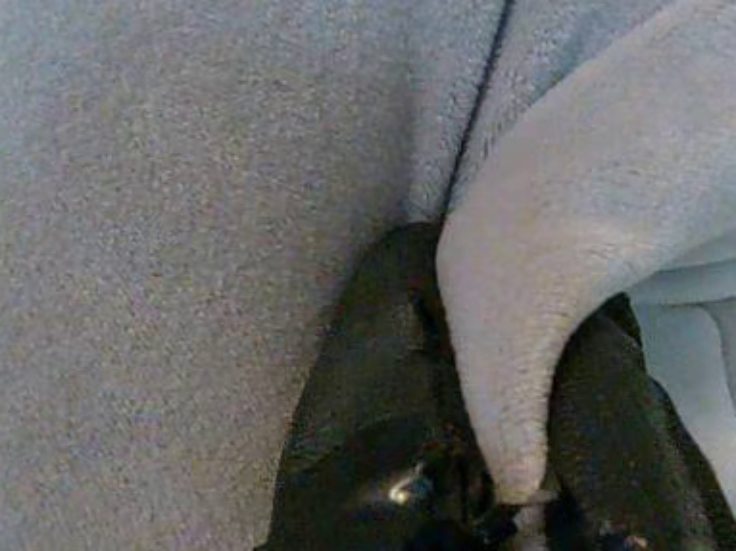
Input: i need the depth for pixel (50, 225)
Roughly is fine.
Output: approx. 8 cm
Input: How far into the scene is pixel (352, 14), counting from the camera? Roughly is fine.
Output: approx. 8 cm
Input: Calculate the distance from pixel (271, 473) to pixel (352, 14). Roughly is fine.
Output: approx. 5 cm
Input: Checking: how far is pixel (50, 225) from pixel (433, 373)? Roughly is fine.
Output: approx. 4 cm
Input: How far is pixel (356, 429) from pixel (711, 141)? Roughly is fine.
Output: approx. 4 cm
